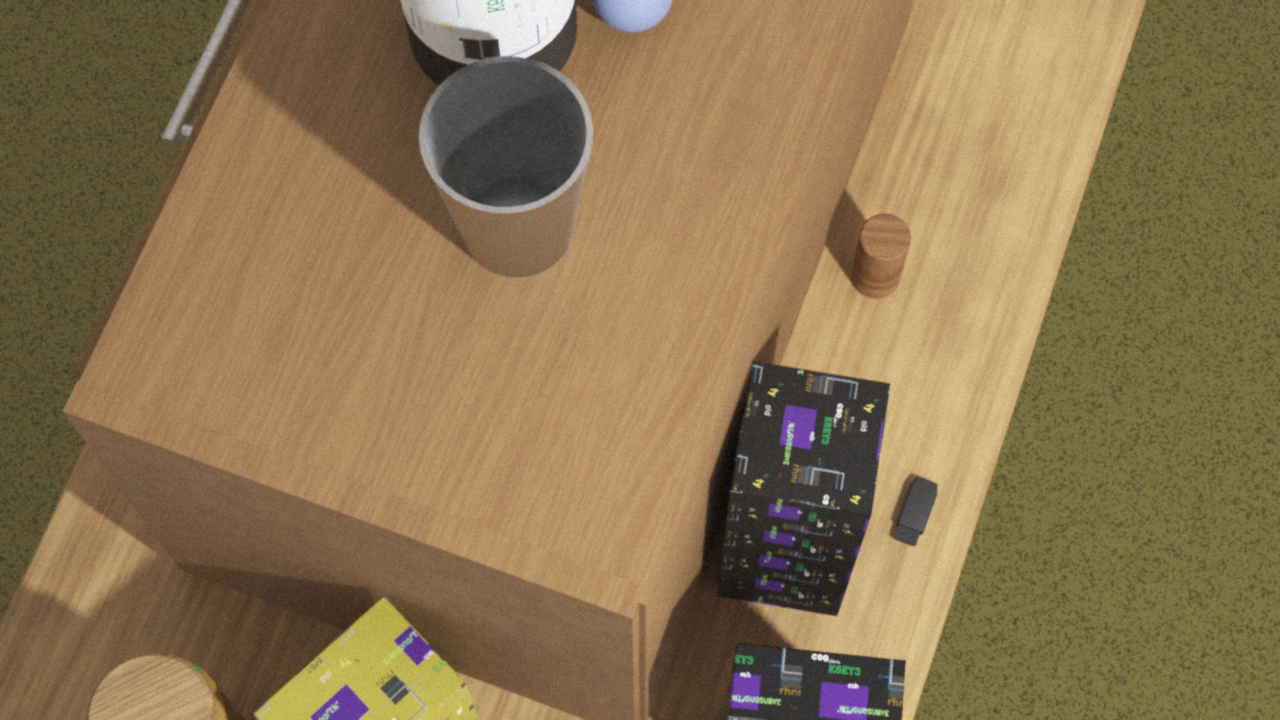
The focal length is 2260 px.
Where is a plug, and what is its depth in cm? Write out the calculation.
Position in the image: (916, 510)
Endpoints: (904, 542), (927, 480)
Span in pixels = √((927 - 904)² + (542 - 480)²) = 66 px
Actual span ≈ 4.1 cm
Distance = focal length × actual span / span in pixels = 2260 × 4.1 / 66 = 140.4 cm
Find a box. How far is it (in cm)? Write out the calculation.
Position in the image: (802, 487)
Endpoints: (733, 478), (873, 501)
Span in pixels = √((873 - 733)² + (501 - 478)²) = 142 px
Actual span ≈ 7.3 cm
Distance = focal length × actual span / span in pixels = 2260 × 7.3 / 142 = 116.2 cm
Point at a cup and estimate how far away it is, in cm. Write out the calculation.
Position in the image: (509, 160)
Endpoints: (442, 199), (591, 125)
Span in pixels = √((591 - 442)² + (199 - 125)²) = 166 px
Actual span ≈ 7.8 cm
Distance = focal length × actual span / span in pixels = 2260 × 7.8 / 166 = 106.2 cm
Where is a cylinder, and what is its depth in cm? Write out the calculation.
Position in the image: (880, 256)
Endpoints: (856, 250), (904, 262)
Span in pixels = √((904 - 856)² + (262 - 250)²) = 49 px
Actual span ≈ 3.0 cm
Distance = focal length × actual span / span in pixels = 2260 × 3.0 / 49 = 138.4 cm
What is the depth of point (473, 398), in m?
1.104
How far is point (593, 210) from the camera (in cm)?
113.9
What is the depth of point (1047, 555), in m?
2.358
